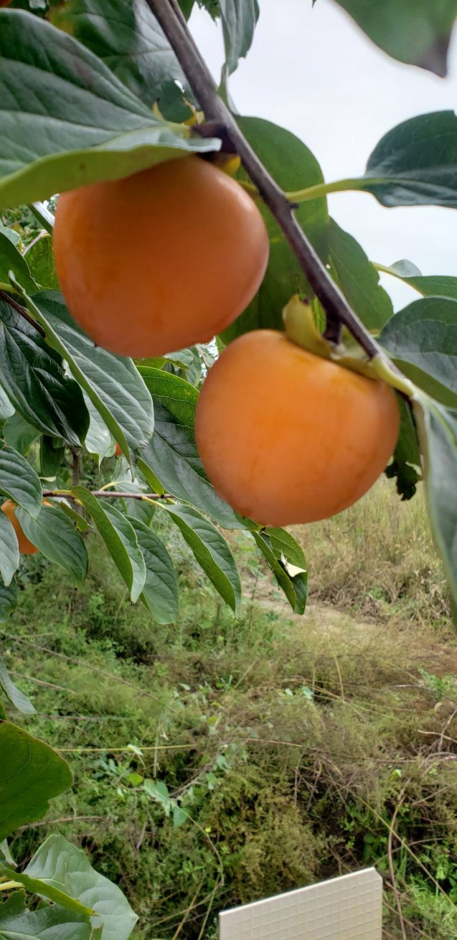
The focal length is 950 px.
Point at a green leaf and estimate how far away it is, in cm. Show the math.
Position in the image: (308, 215)
Edge pixels: (273, 328), (289, 132)
Apparent span = √((289 − 273)² + (328 − 132)²) = 197 px
Physical span ≈ 7.8 cm
Distance from the camera = focal length × physical span ÷ apparent span = 950 × 7.8 ÷ 197 = 37.6 cm
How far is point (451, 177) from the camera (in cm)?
32.9
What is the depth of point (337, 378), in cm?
29.0
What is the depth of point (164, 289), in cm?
28.4
